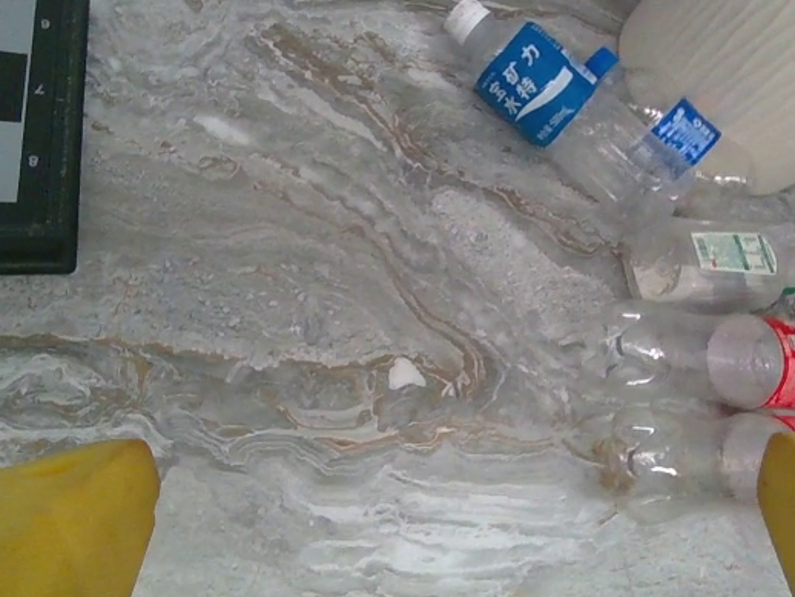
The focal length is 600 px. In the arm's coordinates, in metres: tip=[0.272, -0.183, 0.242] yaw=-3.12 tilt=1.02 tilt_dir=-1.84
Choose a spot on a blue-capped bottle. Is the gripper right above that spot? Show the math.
Blue-capped bottle: at (625, 151)
Where the gripper would land: (251, 542)
Gap right in the image ~ 0.223 m
Gap up in the image ~ 0.263 m
Image right, in the arm's axes = (cos(yaw), sin(yaw)) = (cos(-3.12), sin(-3.12)) = (-1.000, -0.022)
Image up, in the arm's axes = (-sin(yaw), cos(yaw)) = (0.022, -1.000)
Move = gap right * image right + gap up * image up = 0.223 * (-1.000, -0.022) + 0.263 * (0.022, -1.000) = (-0.217, -0.268) m
Goal = tip + move = (0.272, -0.183) + (-0.217, -0.268) = (0.055, -0.451) m
Distance to move = sqrt((-0.217)**2 + (-0.268)**2) = 0.345 m
Lined up (within 0.02 m)? 0.345 >= 0.02, so no
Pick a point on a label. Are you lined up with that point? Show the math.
Label: at (536, 86)
Where the gripper would land: (251, 542)
Gap right in the image ~ 0.137 m
Gap up in the image ~ 0.279 m
Image right, in the arm's axes = (cos(yaw), sin(yaw)) = (cos(-3.12), sin(-3.12)) = (-1.000, -0.022)
Image up, in the arm's axes = (-sin(yaw), cos(yaw)) = (0.022, -1.000)
Move = gap right * image right + gap up * image up = 0.137 * (-1.000, -0.022) + 0.279 * (0.022, -1.000) = (-0.131, -0.282) m
Goal = tip + move = (0.272, -0.183) + (-0.131, -0.282) = (0.141, -0.465) m
Distance to move = sqrt((-0.131)**2 + (-0.282)**2) = 0.311 m
Lined up (within 0.02 m)? 0.311 >= 0.02, so no
